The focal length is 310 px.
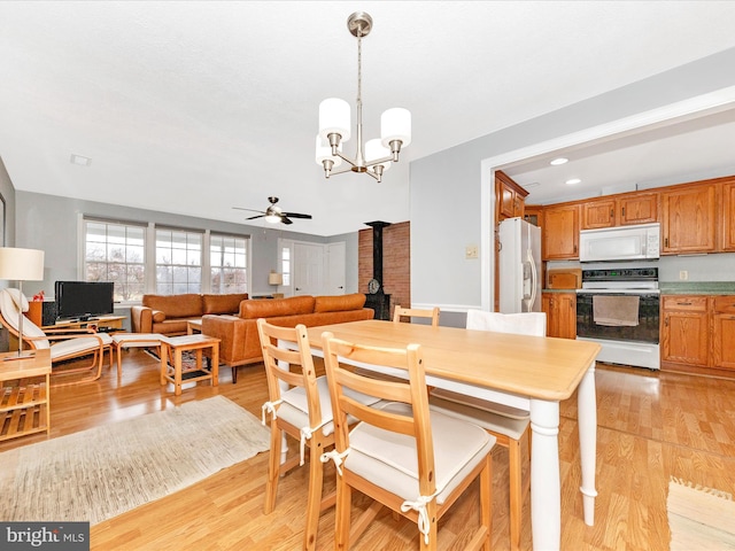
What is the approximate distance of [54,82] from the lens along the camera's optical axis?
6.81ft

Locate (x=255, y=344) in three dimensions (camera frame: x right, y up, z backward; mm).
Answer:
(-1218, -756, -3352)

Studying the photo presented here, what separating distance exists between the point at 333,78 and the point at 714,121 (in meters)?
2.86

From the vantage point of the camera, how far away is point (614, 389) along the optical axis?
304cm

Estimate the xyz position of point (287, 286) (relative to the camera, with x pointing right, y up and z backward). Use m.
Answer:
(-2.11, -0.29, -8.13)

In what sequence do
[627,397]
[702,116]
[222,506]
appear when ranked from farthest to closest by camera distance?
[627,397], [702,116], [222,506]

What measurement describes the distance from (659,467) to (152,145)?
4.70 metres

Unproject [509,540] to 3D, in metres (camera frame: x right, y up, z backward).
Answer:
(0.59, -1.09, -1.27)

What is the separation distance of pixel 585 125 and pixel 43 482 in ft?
13.3

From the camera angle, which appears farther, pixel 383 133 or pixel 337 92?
pixel 337 92

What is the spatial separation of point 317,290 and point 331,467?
23.6ft

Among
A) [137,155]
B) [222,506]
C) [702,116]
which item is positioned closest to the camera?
[222,506]

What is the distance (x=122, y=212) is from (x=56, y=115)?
3.52 m

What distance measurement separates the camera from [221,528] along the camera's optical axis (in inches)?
52.8

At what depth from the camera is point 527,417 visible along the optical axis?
129cm

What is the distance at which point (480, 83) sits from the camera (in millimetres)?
2094

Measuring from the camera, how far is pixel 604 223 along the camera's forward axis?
4.16 meters

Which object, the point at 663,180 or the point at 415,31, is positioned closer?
the point at 415,31

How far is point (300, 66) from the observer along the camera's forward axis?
192 centimetres

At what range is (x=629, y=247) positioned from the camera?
3.89 m

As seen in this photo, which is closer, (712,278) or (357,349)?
(357,349)

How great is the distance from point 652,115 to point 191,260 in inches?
279

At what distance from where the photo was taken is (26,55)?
1.82m
